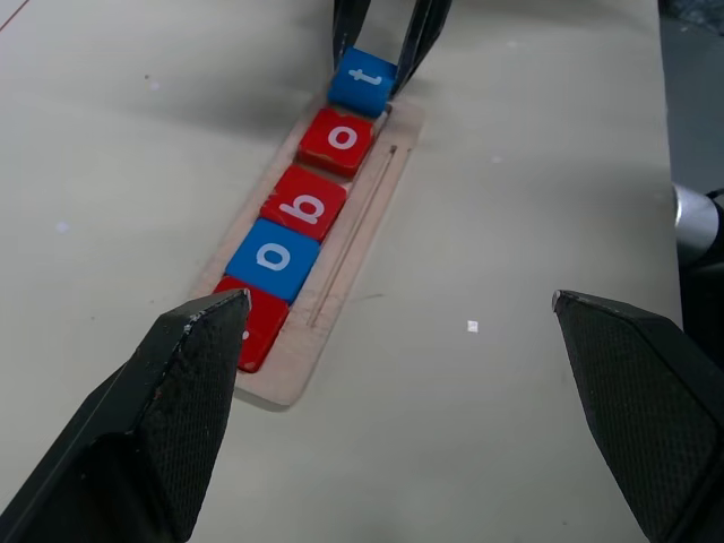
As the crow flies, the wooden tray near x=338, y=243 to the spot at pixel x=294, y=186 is 3.4 cm.
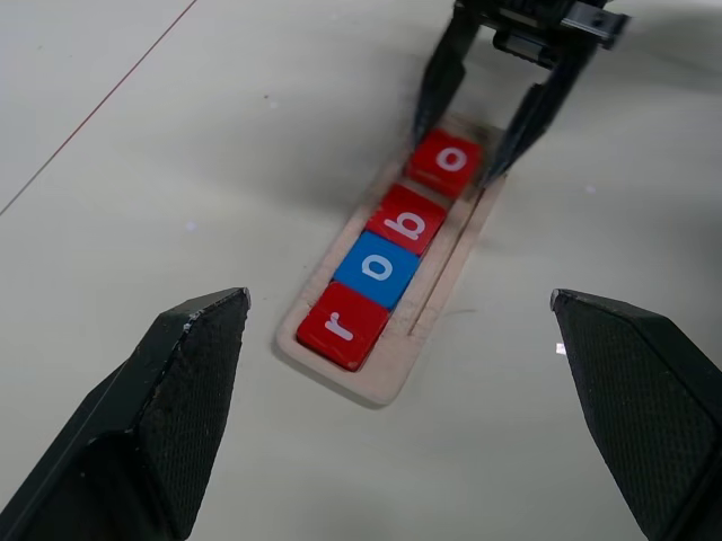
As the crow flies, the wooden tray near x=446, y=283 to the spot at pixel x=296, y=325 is 7.1 cm.
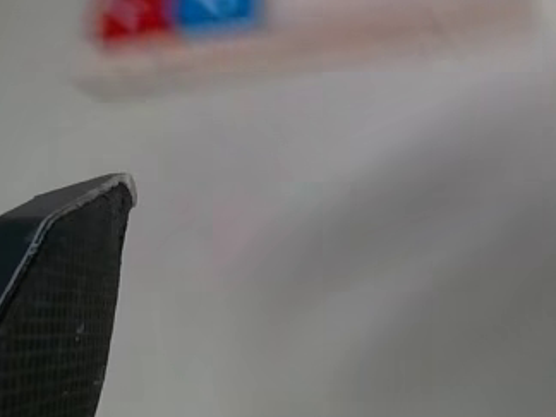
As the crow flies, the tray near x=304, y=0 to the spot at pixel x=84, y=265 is 19.4 cm.
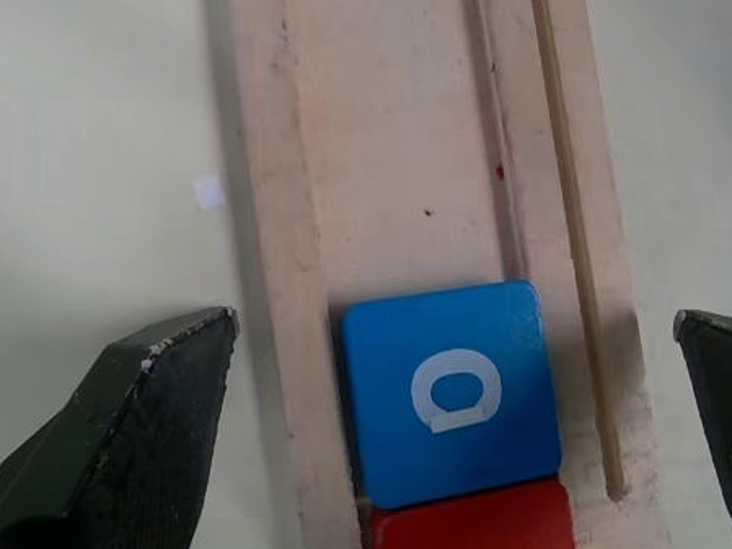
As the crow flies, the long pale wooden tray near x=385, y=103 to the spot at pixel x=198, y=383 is 5.4 cm.
